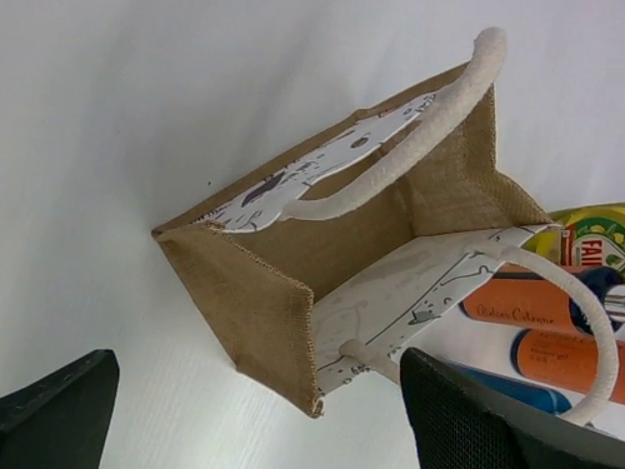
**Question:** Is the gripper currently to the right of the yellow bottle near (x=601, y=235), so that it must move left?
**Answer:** No.

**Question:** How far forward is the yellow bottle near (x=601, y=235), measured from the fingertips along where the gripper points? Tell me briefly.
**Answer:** 23.9 centimetres or so.

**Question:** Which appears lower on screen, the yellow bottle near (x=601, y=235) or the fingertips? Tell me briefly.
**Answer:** The fingertips are lower in the photo.

